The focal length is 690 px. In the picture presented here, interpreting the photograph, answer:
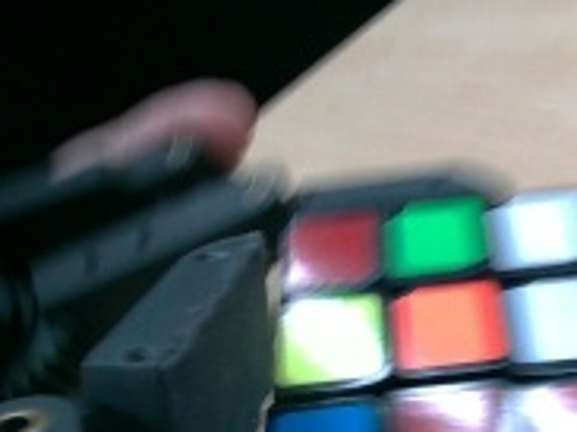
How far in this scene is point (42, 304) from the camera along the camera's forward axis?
0.421 feet

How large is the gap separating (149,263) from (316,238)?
0.102 feet

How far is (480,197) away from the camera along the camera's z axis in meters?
0.121

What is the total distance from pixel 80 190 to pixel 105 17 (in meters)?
0.889

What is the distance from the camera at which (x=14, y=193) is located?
140mm

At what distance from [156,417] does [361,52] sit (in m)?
0.538

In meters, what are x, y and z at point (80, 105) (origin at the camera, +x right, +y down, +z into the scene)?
(-0.262, -0.143, 0.971)

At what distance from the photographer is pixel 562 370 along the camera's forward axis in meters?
0.097

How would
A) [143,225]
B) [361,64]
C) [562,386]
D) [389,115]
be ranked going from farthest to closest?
[361,64], [389,115], [143,225], [562,386]

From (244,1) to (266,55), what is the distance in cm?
8.8

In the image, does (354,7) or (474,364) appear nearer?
(474,364)

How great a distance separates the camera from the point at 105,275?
12.9 cm

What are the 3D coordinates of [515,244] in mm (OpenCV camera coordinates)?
(39, 5, 112)

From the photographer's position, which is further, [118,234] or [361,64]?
[361,64]

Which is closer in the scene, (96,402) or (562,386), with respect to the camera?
(96,402)

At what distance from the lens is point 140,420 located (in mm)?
68

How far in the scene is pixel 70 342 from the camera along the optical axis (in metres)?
0.130

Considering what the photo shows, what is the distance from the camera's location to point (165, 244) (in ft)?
0.432

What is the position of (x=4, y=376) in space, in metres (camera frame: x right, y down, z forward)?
(-0.046, 0.027, 0.125)

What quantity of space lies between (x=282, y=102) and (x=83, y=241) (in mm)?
436

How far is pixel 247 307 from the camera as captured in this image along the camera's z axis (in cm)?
8.6

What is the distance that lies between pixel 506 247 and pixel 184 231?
0.194 ft

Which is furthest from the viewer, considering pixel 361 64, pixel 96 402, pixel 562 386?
pixel 361 64
